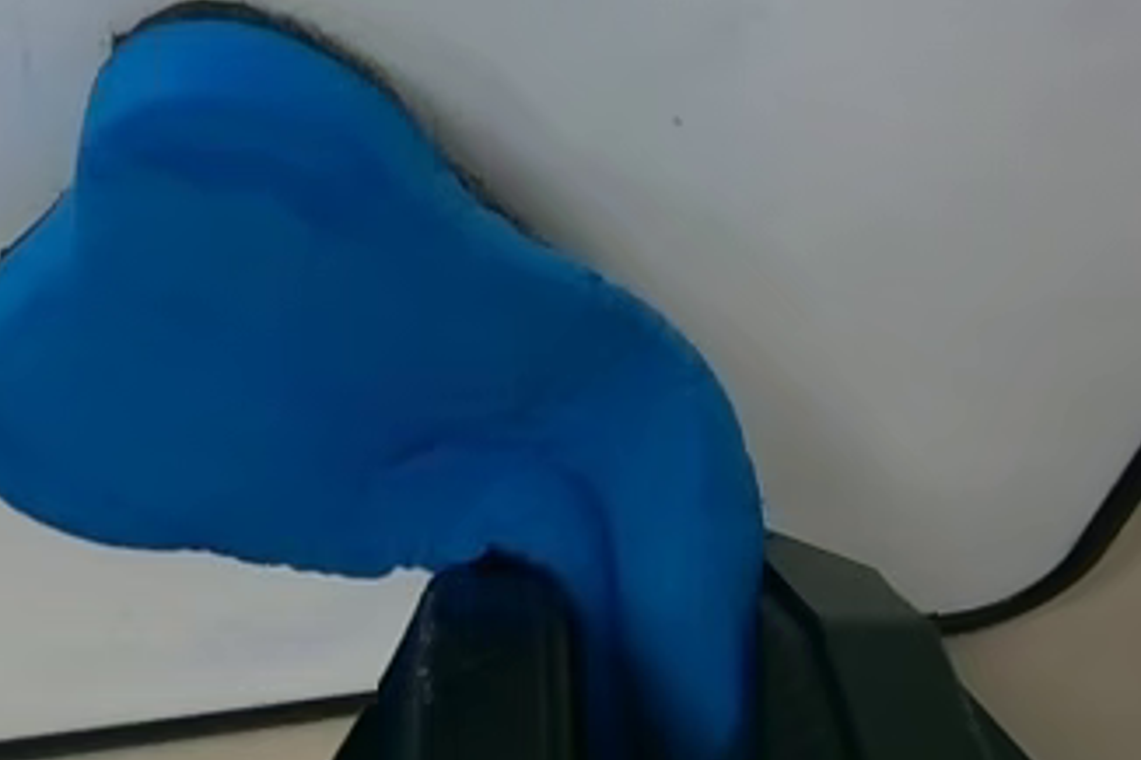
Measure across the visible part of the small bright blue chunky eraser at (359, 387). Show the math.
True size ≈ 4.8 cm
Edge pixels: (54, 208), (751, 617)
Size in pixels = sqrt((751 - 54)^2 + (617 - 208)^2) = 808 px
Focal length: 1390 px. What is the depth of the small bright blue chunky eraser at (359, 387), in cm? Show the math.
Depth = focal length * true size / size in pixels = 1390 * 4.8 / 808 = 8.3 cm
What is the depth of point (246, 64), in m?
0.081
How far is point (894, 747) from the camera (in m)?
0.070
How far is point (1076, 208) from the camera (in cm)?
9.9
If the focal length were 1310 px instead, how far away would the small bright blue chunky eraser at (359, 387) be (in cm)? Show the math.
Depth = focal length * true size / size in pixels = 1310 * 4.8 / 808 = 7.8 cm
